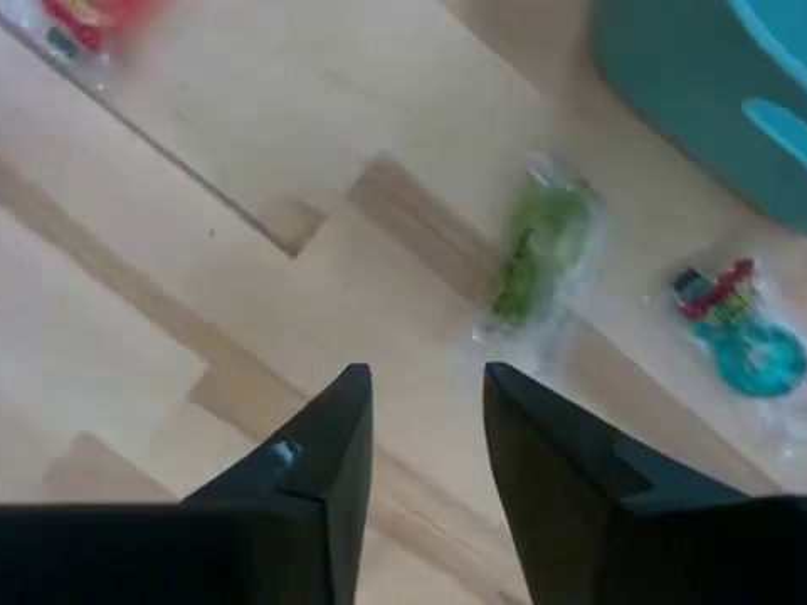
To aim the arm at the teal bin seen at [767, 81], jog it 59 millimetres right and 58 millimetres up.
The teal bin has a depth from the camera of 99 millimetres.
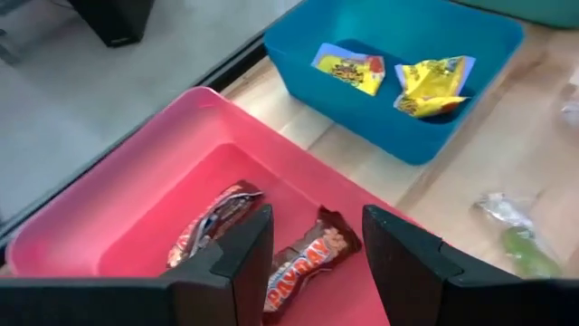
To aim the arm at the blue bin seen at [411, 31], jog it 107 millimetres right and 82 millimetres up.
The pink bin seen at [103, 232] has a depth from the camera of 259 millimetres.
